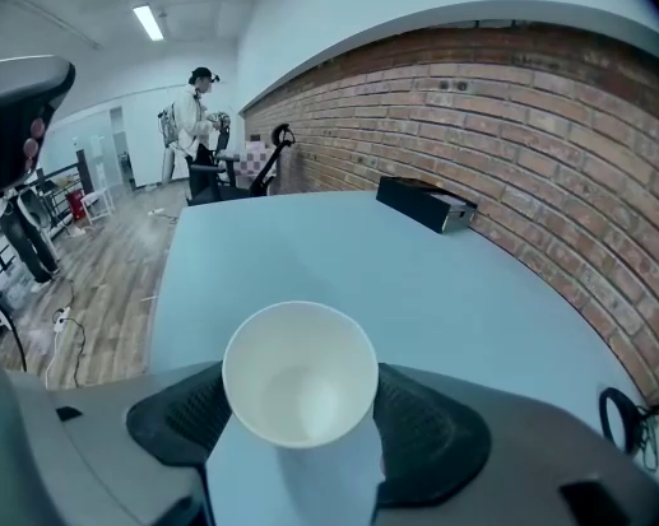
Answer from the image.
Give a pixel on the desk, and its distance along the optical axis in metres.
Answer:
(314, 257), 0.319 m
